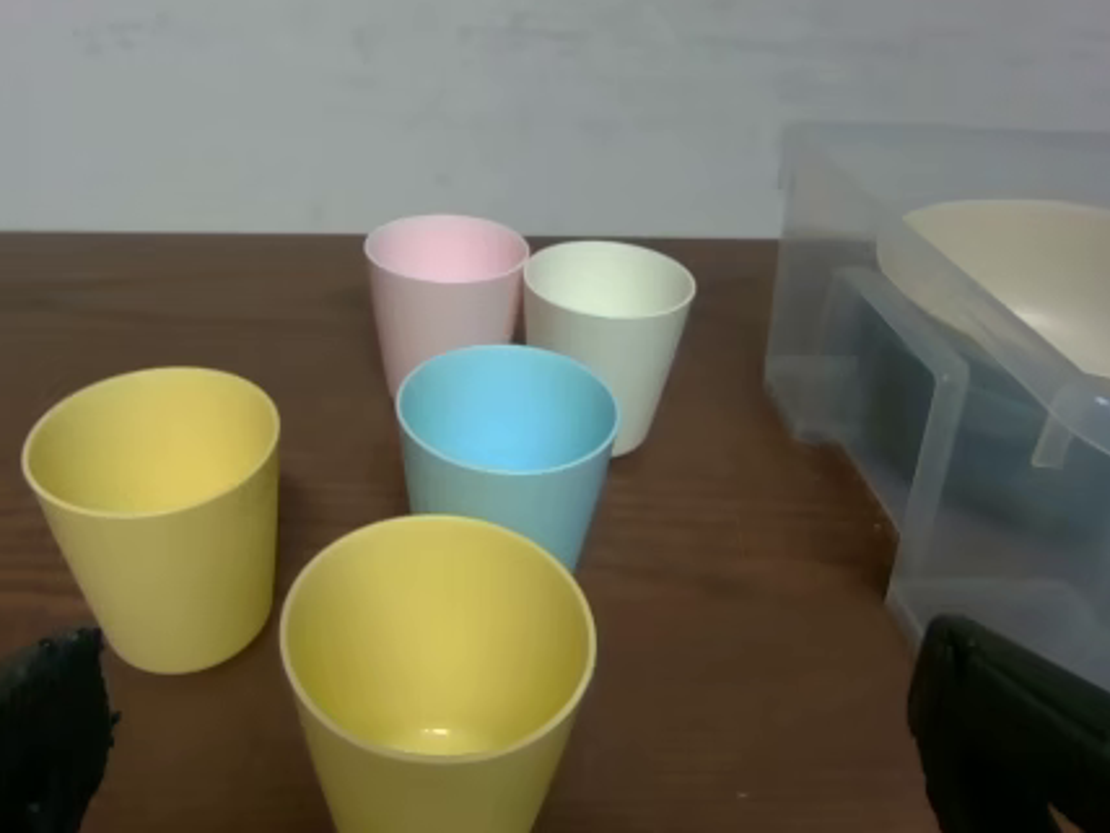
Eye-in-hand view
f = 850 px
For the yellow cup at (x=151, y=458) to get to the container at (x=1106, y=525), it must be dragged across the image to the right.
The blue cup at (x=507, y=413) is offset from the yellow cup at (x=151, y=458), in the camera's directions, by 12.4 centimetres right, 1.4 centimetres up and 2.9 centimetres forward.
